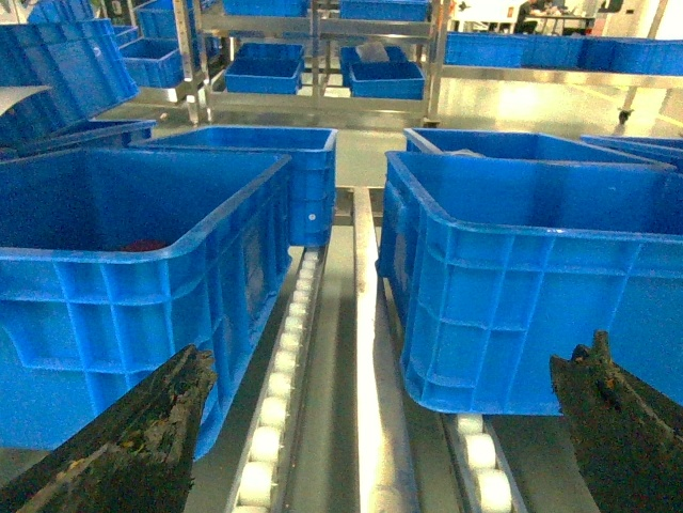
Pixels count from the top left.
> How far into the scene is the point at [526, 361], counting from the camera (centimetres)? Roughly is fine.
33 cm
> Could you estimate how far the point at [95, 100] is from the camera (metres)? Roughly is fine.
0.82 m
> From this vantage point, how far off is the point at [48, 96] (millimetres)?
715 mm
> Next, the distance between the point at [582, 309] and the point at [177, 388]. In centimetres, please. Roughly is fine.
30 cm
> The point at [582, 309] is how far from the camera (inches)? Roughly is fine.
12 in
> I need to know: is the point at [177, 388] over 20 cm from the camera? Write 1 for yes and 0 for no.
0
